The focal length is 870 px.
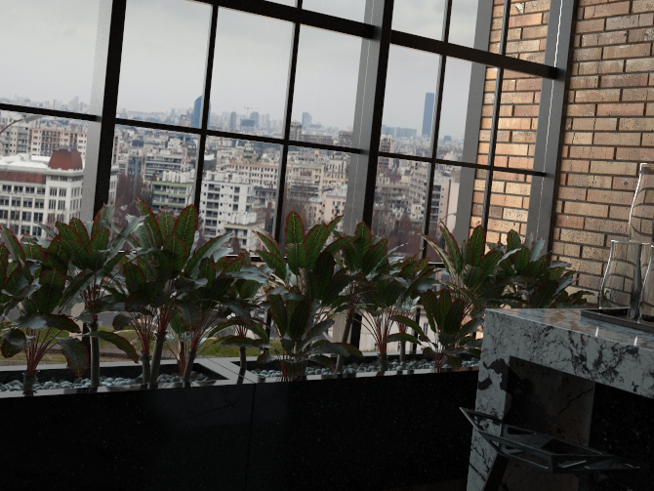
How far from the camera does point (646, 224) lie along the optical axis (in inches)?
87.7

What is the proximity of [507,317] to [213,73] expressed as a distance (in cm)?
178

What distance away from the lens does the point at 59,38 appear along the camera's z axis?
310 centimetres

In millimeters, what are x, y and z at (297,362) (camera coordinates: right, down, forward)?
(-106, 415, 3102)

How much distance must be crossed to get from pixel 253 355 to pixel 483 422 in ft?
5.35

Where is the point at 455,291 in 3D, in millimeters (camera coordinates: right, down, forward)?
(559, 199, 3784)

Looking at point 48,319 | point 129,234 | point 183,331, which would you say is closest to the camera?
point 48,319

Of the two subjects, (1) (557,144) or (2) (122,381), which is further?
(1) (557,144)

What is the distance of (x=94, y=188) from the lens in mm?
3169

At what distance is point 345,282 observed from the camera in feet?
10.7

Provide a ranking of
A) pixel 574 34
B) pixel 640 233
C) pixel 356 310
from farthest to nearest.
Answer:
pixel 574 34
pixel 356 310
pixel 640 233

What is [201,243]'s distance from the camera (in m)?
3.52

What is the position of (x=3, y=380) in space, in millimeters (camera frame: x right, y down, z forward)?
(-1066, 443, 2877)

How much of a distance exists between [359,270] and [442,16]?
1.40 m

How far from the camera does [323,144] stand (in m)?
3.78

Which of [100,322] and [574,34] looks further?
[574,34]

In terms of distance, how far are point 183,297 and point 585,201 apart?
228 centimetres

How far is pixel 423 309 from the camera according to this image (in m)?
3.83

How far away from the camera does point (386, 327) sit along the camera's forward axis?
361 cm

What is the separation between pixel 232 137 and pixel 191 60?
352 mm

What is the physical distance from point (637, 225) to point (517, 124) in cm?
229

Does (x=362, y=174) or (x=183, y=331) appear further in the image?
(x=362, y=174)

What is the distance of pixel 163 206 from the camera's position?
11.2 feet
